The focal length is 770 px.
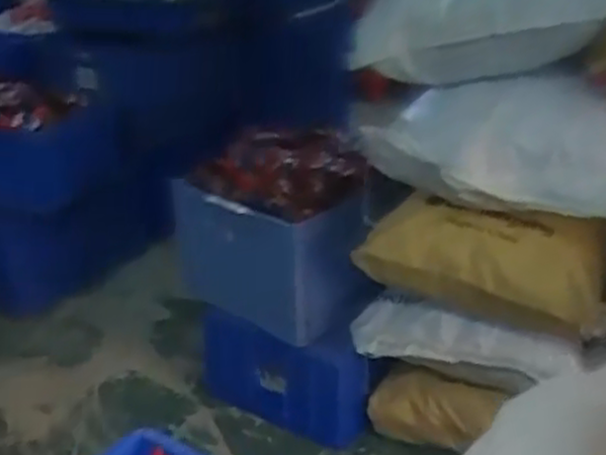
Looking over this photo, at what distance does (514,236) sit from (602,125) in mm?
243

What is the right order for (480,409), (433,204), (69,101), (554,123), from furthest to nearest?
1. (69,101)
2. (480,409)
3. (433,204)
4. (554,123)

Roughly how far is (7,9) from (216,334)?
4.714 ft

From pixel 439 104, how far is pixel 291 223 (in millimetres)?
353

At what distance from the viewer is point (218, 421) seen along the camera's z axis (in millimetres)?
1763

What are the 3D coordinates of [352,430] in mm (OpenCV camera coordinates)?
(109, 451, 1721)

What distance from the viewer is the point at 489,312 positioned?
1.396m

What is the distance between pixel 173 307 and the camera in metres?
2.098

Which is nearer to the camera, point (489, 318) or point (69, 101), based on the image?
point (489, 318)

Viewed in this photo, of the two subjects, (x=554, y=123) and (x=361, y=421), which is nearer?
(x=554, y=123)

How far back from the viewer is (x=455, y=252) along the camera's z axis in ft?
4.542

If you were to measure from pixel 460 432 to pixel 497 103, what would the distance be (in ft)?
2.346

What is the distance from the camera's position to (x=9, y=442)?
1684 mm

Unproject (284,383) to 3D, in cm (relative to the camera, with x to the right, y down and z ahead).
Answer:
(-4.1, 34.1, 169.1)

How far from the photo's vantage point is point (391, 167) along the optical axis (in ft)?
4.543

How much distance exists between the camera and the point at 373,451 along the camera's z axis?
1647 millimetres

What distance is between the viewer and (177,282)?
7.128 ft

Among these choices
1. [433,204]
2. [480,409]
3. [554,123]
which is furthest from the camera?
[480,409]

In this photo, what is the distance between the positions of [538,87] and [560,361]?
1.624 feet

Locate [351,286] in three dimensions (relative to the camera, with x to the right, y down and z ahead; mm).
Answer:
(100, 121, 1600)

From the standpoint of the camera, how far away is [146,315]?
7.040 feet

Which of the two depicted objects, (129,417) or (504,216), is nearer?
(504,216)

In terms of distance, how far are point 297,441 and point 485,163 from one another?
787mm
